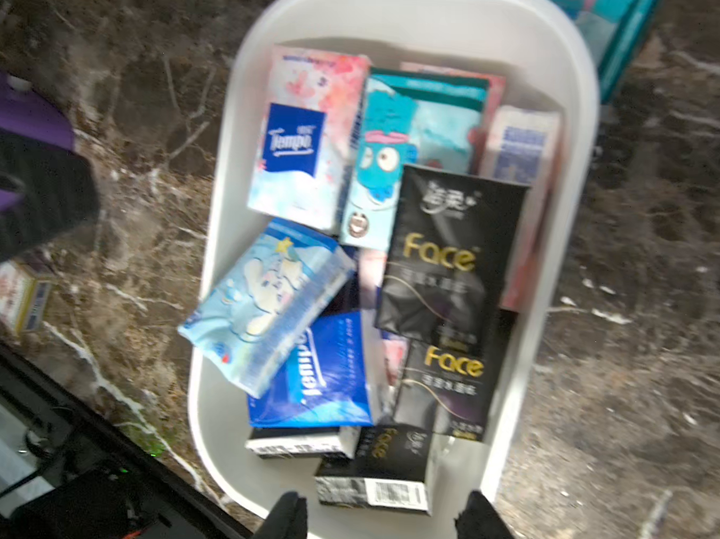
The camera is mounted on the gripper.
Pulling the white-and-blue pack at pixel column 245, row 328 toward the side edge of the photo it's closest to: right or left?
left
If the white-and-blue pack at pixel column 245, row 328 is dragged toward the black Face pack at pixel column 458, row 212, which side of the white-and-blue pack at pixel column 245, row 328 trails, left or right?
left
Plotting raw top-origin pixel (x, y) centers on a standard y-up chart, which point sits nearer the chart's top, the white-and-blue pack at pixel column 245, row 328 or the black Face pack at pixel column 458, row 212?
the white-and-blue pack
